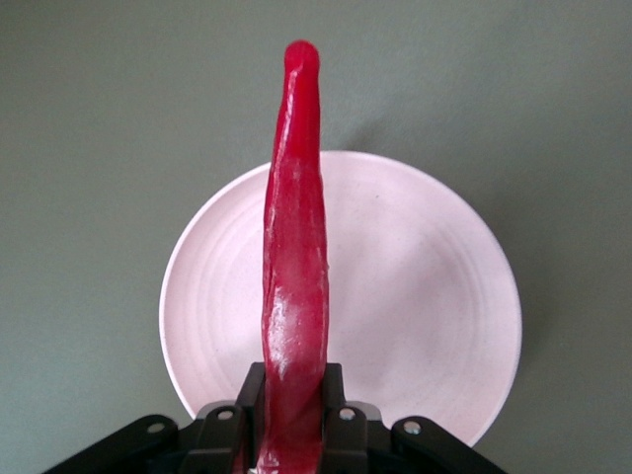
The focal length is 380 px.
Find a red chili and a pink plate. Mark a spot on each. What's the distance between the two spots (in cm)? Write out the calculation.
Red chili: at (294, 321), depth: about 13.0 cm
Pink plate: at (427, 328), depth: about 22.0 cm
Offset in the image plane: about 7.4 cm
Depth offset = 22.0 - 13.0 = 9.0 cm
Distance = sqrt(offset in the image plane^2 + depth offset^2) = sqrt(7.4^2 + 9.0^2) = 11.7 cm
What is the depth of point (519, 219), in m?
0.211
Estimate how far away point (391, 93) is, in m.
0.208
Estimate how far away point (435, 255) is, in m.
0.209
